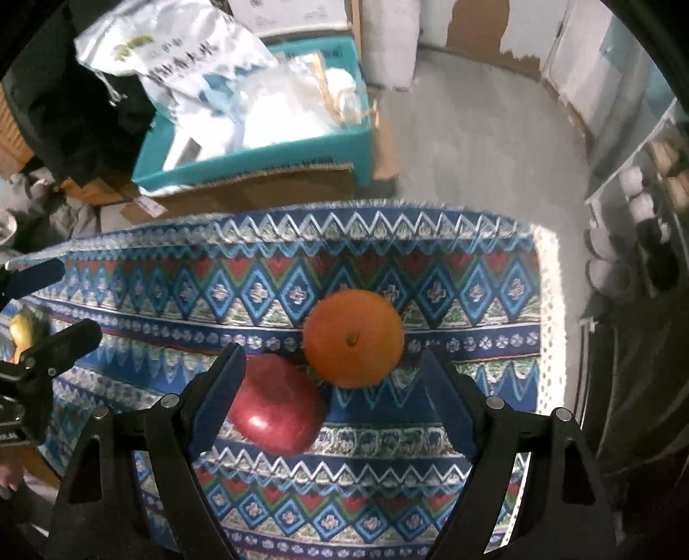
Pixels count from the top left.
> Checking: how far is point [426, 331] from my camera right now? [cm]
19.4
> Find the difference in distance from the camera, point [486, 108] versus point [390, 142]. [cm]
28.9
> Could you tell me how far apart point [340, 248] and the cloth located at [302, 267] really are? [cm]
3.4
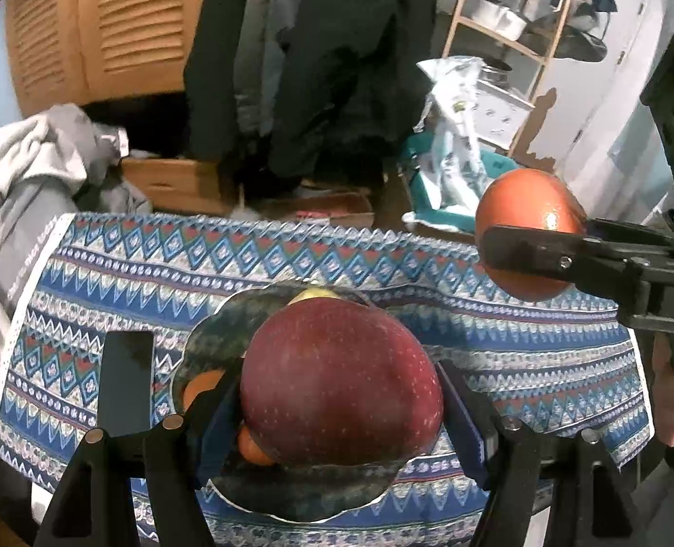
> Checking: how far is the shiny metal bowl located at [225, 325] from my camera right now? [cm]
32.1
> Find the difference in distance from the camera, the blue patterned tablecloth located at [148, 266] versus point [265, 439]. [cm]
25.1
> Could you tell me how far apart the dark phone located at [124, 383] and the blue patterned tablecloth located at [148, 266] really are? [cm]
15.3
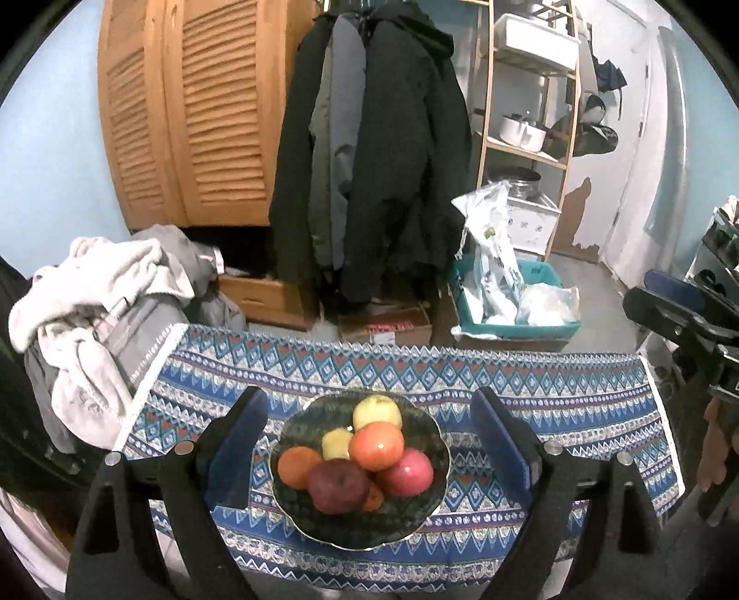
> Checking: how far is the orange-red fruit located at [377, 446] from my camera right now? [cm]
29.8
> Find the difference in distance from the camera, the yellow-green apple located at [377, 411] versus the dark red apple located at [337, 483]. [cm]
8.9
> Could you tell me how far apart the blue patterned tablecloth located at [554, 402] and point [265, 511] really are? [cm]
52.8
